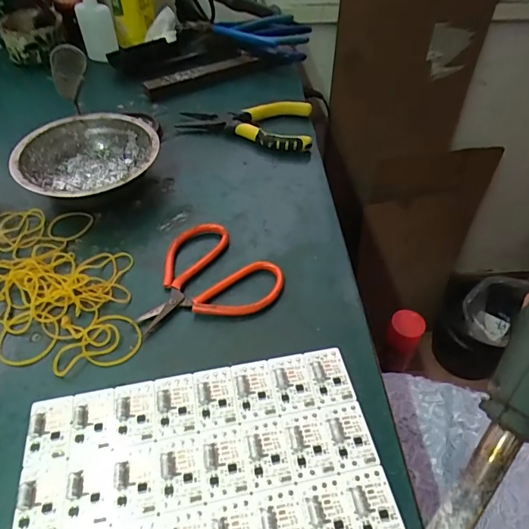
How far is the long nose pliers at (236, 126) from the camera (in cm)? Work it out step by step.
Edges: (181, 114), (311, 114)
Actual span parallel to the image plane ≈ 14.2 cm
Span in the image = 311 − 181 = 130 px
Focal length ≈ 430 px
Distance = focal length × actual span ÷ span in the image = 430 × 14.2 ÷ 130 = 47.0 cm
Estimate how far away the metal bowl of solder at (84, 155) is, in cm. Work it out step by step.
Edges: (9, 171), (160, 140)
Actual span parallel to the image plane ≈ 14.5 cm
Span in the image = √((160 − 9)² + (171 − 140)²) = 154 px
Distance = focal length × actual span ÷ span in the image = 430 × 14.5 ÷ 154 = 40.5 cm
